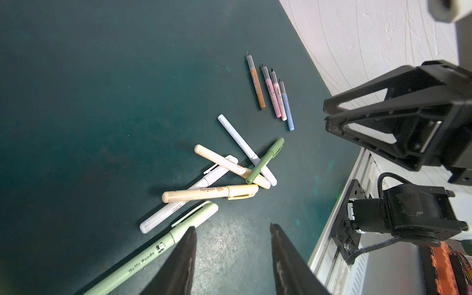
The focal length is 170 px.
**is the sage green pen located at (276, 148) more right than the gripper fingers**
yes

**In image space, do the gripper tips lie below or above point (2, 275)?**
above

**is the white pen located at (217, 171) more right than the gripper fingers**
no

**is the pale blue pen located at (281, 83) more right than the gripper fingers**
yes

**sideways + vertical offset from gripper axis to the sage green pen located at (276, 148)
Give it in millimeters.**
79 millimeters right, then 52 millimeters down

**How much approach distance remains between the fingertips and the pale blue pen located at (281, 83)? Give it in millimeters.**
332 millimeters

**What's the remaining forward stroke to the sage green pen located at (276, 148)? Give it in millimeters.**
192 millimeters

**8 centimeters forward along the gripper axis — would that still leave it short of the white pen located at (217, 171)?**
yes

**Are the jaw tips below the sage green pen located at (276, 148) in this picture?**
yes

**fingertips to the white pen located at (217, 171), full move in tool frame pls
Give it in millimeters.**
18 millimeters left, then 43 millimeters down, then 117 millimeters forward

